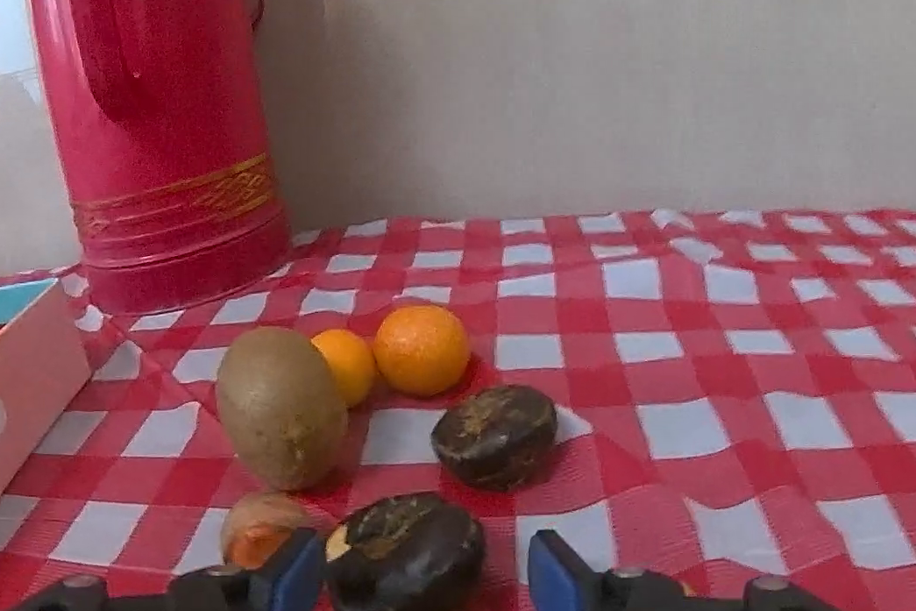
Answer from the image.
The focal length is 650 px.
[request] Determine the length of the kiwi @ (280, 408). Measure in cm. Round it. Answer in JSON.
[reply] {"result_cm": 6}
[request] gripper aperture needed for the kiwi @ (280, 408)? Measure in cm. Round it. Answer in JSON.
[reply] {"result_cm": 4}
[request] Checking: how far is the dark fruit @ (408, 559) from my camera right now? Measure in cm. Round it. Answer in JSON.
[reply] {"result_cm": 16}
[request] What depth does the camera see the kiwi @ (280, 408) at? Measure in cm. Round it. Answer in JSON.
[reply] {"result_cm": 21}
